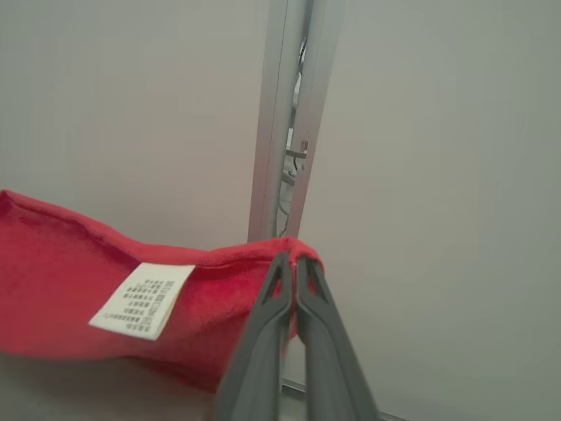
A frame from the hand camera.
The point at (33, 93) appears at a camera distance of 0.407 metres.
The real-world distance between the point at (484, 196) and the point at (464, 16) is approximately 0.183 metres.
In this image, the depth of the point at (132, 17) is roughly 0.335 metres.
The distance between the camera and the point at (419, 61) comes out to 0.284 metres.
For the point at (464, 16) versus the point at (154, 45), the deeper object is the point at (154, 45).
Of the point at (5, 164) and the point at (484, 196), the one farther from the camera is the point at (5, 164).
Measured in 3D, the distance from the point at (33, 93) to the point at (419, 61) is 0.511 metres.
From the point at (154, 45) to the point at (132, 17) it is 0.040 metres.
